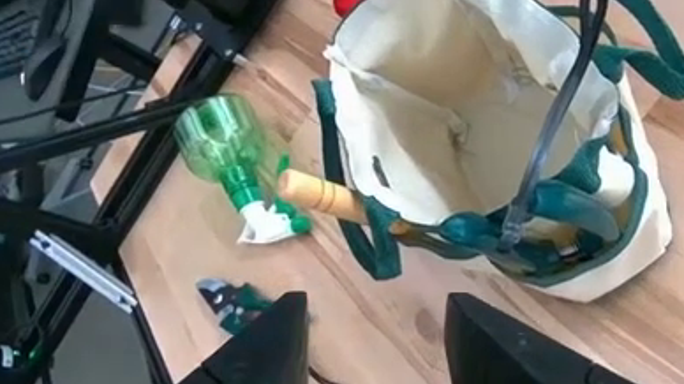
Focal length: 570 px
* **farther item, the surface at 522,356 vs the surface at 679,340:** the surface at 679,340
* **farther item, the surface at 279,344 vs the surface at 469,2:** the surface at 469,2
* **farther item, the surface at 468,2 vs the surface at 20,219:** the surface at 20,219
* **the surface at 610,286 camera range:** 33.3 cm
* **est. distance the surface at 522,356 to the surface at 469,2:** 29.2 cm
